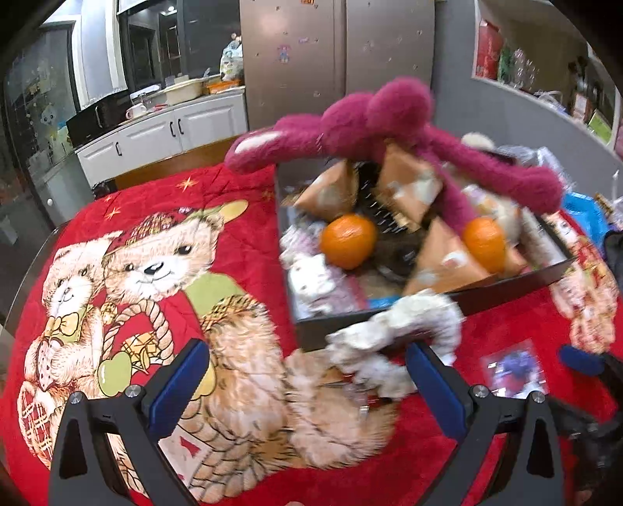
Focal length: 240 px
Input: Give me the depth of the red teddy-bear cloth at (156, 273).
Output: approximately 17.9 centimeters
Input: Give me the depth of the spot at (461, 166).
Output: approximately 15.7 centimeters
Input: Give me the depth of the black tray at (506, 290).
Output: approximately 12.9 centimeters
Input: Give me the depth of the magenta plush toy at (374, 117).
Output: approximately 12.9 centimeters
Input: Give me the depth of the spot at (328, 250).
Output: approximately 15.1 centimeters
Input: Give me the depth of the spot at (426, 435).
Output: approximately 9.7 centimeters
Input: Guess how far the spot at (197, 144) is from the lens.
Output: approximately 125.4 centimeters
Input: the spot at (368, 205) further from lens than the spot at (209, 202)
Output: no
